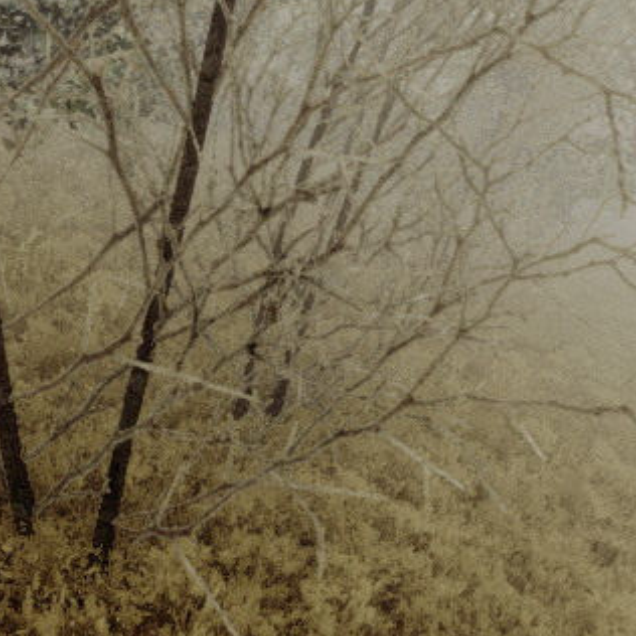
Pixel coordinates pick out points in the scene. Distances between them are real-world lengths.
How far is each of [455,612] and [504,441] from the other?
12.7ft

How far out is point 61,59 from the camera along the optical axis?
10.9 feet

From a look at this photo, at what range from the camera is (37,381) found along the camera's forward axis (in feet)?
22.3

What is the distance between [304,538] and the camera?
6133 mm

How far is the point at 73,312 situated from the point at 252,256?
4.56 metres

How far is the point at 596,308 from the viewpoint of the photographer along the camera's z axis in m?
17.9

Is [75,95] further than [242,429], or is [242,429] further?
[242,429]

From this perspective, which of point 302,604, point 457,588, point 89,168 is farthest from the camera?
point 89,168

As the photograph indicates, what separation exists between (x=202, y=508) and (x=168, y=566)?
84 centimetres

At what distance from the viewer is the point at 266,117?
27.2 meters

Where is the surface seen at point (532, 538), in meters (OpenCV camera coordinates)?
(2.09, 2.15, 6.37)

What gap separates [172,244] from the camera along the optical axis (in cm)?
350

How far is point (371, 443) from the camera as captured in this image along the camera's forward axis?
24.5 feet

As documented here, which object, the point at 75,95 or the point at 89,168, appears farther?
the point at 89,168

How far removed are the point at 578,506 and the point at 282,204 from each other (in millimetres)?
5678

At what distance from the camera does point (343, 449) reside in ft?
23.7

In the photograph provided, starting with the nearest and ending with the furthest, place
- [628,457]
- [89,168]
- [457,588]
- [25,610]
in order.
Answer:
[25,610], [457,588], [628,457], [89,168]

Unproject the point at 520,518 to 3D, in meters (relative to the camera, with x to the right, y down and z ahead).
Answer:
(2.19, 2.17, 7.06)

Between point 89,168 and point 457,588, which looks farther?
point 89,168

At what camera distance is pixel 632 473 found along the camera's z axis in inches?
326

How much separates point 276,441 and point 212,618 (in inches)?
88.3

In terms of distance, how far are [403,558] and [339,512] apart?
740 mm
